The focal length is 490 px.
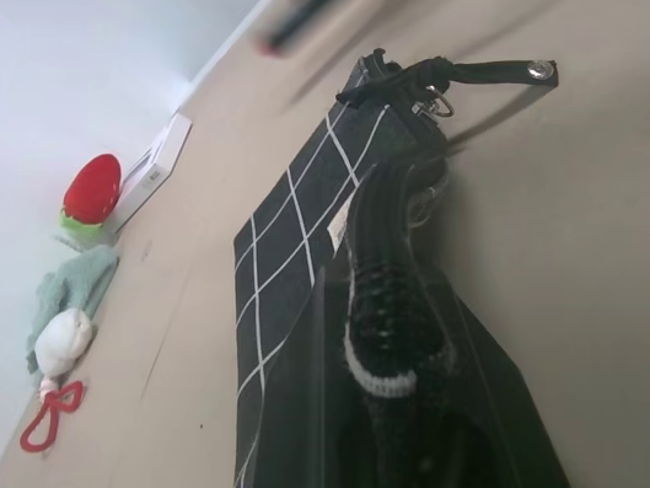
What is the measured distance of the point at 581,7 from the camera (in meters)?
0.141

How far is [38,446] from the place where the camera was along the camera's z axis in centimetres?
39.6

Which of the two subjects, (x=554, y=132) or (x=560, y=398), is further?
(x=554, y=132)

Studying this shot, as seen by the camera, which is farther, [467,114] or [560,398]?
[467,114]

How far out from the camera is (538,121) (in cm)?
13.2

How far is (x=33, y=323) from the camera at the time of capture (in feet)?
1.864

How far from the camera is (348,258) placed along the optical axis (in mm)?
72

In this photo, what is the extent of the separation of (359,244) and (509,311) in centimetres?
5.3

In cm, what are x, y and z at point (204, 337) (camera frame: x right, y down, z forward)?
(-6.1, 4.8, 24.9)

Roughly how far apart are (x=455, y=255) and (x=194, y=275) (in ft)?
0.707

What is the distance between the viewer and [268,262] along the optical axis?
0.680 feet

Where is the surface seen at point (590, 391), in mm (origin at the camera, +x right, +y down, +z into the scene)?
(48, 27, 87)

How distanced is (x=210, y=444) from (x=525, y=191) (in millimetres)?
148

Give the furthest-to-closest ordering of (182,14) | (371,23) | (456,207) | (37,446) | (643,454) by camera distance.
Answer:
(182,14) → (37,446) → (371,23) → (456,207) → (643,454)

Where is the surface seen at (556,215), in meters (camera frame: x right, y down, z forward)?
(0.054, -0.007, 0.112)

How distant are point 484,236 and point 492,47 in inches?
3.15

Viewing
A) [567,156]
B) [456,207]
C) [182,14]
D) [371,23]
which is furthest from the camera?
[182,14]

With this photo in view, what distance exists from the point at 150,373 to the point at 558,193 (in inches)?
9.90

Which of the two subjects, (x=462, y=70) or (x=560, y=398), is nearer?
(x=560, y=398)

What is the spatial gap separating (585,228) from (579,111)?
0.120 ft

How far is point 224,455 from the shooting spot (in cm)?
17.7

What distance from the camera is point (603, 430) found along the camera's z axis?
0.082 m

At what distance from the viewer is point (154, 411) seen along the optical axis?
255 millimetres
